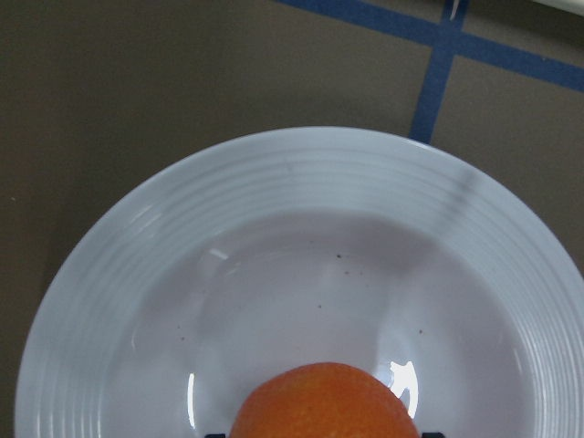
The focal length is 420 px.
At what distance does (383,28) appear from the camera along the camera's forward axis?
7.08 inches

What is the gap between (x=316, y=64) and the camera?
18.0cm

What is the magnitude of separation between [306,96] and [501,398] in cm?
14.6

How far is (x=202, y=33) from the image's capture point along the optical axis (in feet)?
0.582

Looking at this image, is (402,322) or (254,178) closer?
(254,178)

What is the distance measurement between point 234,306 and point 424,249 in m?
0.078

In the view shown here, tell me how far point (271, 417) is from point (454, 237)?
89 mm

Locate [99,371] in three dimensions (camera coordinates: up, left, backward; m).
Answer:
(-0.055, 0.071, -0.155)

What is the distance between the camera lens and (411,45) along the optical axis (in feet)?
0.593

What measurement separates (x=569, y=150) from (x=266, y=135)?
136mm

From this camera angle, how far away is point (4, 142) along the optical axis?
0.580 feet

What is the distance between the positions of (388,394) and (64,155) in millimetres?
159

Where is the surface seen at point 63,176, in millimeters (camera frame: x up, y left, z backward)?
(19, 96, -178)

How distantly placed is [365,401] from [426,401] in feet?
0.181

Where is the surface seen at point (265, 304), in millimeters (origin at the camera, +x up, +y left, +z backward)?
(-34, 11, -174)

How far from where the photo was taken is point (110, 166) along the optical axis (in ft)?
0.586

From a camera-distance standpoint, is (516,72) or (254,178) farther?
(516,72)

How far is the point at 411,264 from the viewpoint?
0.542 feet

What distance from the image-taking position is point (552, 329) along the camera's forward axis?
0.512ft

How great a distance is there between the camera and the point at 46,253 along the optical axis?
0.589 feet
